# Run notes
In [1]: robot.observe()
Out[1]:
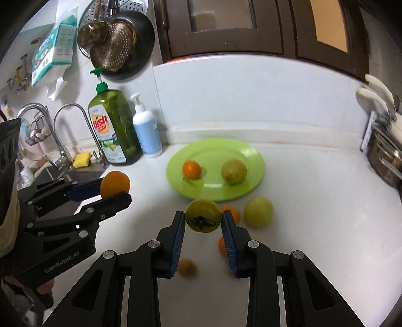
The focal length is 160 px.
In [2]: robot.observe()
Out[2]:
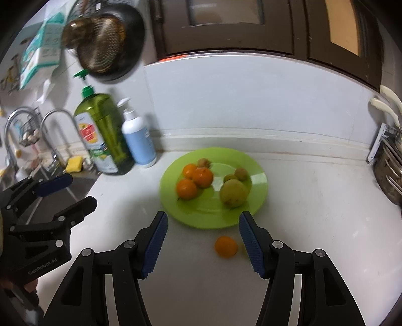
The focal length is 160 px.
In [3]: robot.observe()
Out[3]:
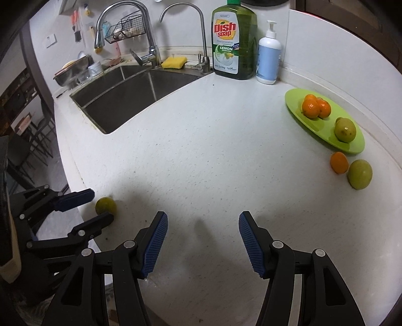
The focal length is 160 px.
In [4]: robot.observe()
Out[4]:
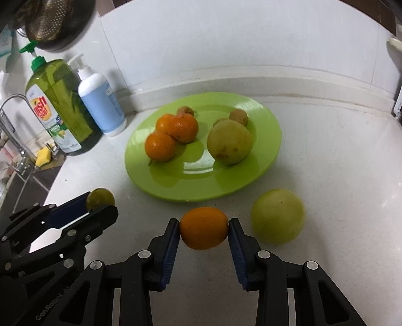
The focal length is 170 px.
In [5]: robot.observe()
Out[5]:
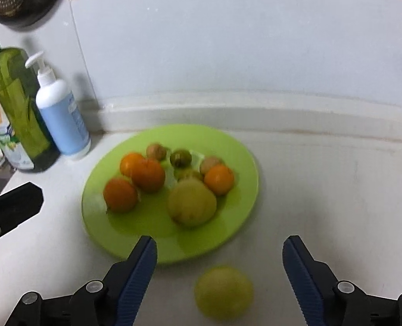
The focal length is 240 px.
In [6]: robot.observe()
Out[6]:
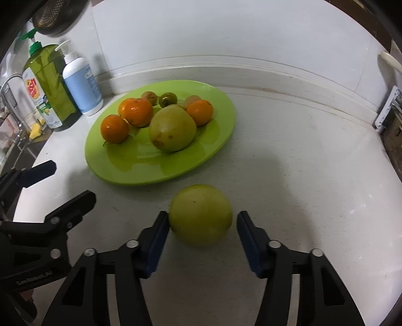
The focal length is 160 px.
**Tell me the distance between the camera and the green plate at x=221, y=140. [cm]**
Somewhere near 16.2 cm.

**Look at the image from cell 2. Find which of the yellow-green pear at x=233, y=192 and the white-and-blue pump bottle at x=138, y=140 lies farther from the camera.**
That's the white-and-blue pump bottle.

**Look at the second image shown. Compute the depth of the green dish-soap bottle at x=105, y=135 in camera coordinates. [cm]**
Depth: 30.1 cm.

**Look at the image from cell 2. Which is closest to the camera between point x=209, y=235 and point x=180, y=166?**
I'd say point x=209, y=235.

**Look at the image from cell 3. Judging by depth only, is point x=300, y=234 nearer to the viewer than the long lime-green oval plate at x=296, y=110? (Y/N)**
Y

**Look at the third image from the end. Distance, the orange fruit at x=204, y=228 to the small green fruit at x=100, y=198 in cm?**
My estimate is 9.2 cm.

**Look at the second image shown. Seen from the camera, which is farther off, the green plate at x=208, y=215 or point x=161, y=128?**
Point x=161, y=128 is the more distant one.

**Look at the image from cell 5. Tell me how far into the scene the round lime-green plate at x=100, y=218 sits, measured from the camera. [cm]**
I'd estimate 25.9 cm.

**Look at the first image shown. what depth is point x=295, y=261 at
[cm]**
Approximately 5.8 cm.

